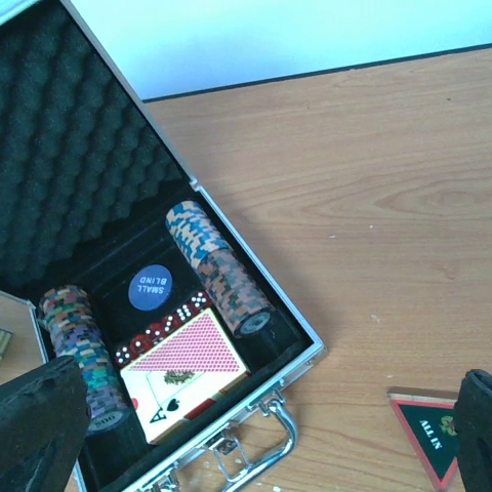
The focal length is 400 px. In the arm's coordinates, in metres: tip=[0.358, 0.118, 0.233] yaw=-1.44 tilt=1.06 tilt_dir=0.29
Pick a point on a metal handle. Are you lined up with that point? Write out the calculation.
Metal handle: at (274, 407)
Going straight down, the gripper lands at: (362, 451)
Gap right in the image: about -0.056 m
Gap up in the image: about 0.029 m
Image right, in the arm's axes = (cos(yaw), sin(yaw)) = (cos(-1.44), sin(-1.44)) = (0.130, -0.991)
Image up, in the arm's axes = (-sin(yaw), cos(yaw)) = (0.991, 0.130)
Move = gap right * image right + gap up * image up = -0.056 * (0.130, -0.991) + 0.029 * (0.991, 0.130) = (0.021, 0.059) m
Goal = tip + move = (0.358, 0.118) + (0.021, 0.059) = (0.379, 0.177) m
Length of the move = sqrt(0.021^2 + 0.059^2) = 0.063 m
Lined up (within 0.02 m)? 0.063 >= 0.02, so no
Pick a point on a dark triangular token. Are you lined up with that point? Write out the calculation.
Dark triangular token: at (424, 412)
Going straight down, the gripper lands at: (362, 451)
Gap right in the image: about 0.045 m
Gap up in the image: about 0.023 m
Image right, in the arm's axes = (cos(yaw), sin(yaw)) = (cos(-1.44), sin(-1.44)) = (0.130, -0.991)
Image up, in the arm's axes = (-sin(yaw), cos(yaw)) = (0.991, 0.130)
Move = gap right * image right + gap up * image up = 0.045 * (0.130, -0.991) + 0.023 * (0.991, 0.130) = (0.029, -0.042) m
Goal = tip + move = (0.358, 0.118) + (0.029, -0.042) = (0.387, 0.076) m
Length of the move = sqrt(0.029^2 + (-0.042)^2) = 0.051 m
Lined up (within 0.02 m)? 0.051 >= 0.02, so no
